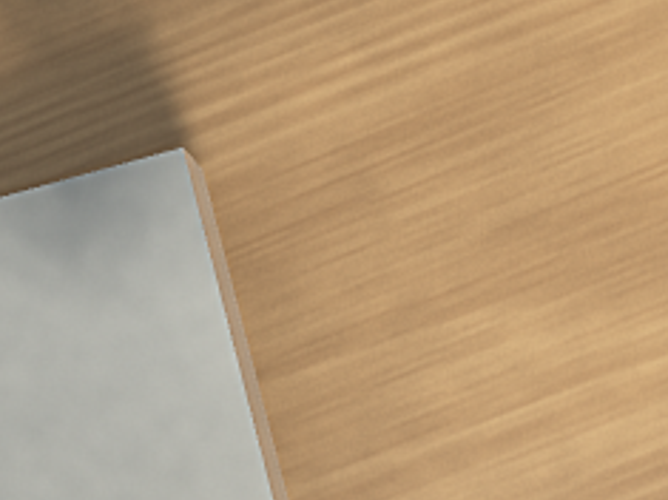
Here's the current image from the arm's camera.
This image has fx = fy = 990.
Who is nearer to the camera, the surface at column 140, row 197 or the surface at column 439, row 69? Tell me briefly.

Should be the surface at column 140, row 197.

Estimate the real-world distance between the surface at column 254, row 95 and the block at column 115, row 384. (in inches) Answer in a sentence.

It comes to 3.1 in.

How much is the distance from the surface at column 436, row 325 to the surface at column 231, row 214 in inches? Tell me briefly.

~2.1 in

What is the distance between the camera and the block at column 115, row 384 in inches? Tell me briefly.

Roughly 7.6 in.

